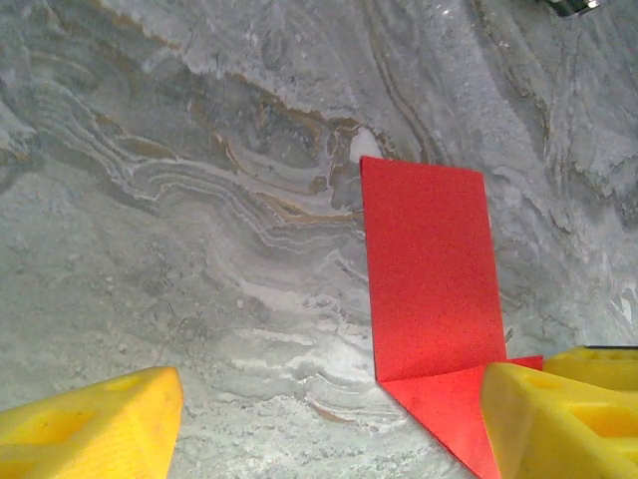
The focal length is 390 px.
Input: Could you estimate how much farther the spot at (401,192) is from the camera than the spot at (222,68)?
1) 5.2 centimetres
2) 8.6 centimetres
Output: 1
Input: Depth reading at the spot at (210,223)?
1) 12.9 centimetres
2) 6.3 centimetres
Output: 1
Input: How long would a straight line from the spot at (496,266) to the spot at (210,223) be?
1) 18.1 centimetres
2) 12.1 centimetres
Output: 1
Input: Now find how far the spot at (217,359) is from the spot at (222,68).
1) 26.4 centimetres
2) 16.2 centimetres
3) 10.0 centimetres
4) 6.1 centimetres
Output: 3
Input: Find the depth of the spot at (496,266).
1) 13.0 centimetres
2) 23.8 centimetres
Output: 2
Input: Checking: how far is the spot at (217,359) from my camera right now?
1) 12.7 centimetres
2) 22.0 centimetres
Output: 1
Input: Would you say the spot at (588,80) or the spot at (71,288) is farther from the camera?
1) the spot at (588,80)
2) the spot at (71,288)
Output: 1
